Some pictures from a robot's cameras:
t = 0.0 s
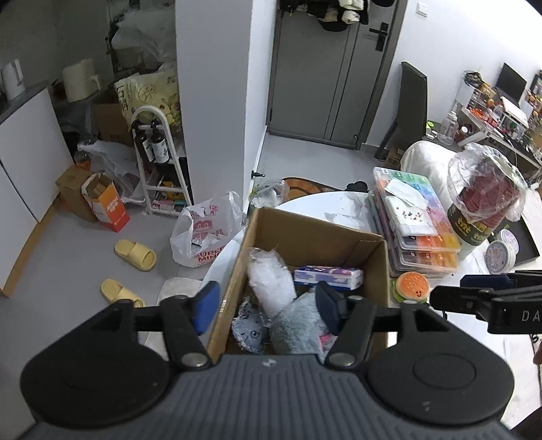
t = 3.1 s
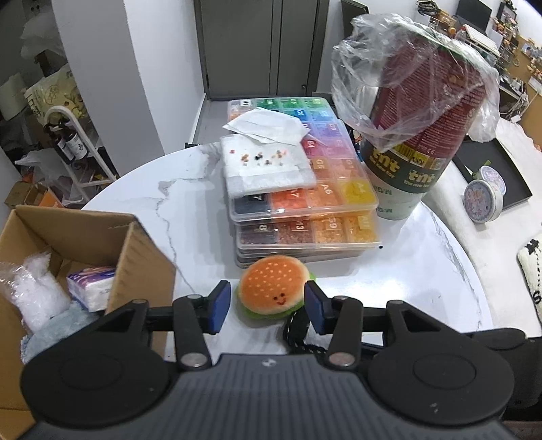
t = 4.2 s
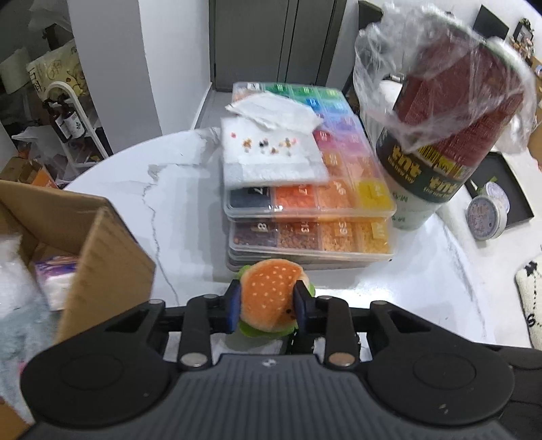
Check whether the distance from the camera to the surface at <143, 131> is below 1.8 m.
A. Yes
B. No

A

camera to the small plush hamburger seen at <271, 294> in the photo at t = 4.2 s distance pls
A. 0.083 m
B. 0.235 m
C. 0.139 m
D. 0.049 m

C

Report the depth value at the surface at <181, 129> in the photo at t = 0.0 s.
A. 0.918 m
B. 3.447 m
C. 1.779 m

A

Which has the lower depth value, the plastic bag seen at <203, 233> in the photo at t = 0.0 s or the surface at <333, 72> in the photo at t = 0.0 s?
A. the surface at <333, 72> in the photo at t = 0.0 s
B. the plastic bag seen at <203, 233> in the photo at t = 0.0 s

B

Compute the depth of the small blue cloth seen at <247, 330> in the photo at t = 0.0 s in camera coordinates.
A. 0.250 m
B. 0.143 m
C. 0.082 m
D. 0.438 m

A

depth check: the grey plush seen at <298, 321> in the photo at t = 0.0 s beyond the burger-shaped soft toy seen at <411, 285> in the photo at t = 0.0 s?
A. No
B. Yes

A

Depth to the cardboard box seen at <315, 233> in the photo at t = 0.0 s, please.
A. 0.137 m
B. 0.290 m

B

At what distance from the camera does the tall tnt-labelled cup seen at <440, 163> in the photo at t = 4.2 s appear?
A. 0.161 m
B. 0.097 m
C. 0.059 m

A

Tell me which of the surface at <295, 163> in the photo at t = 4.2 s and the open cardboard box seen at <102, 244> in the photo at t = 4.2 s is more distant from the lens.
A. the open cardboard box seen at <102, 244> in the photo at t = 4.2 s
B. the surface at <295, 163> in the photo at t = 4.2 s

B

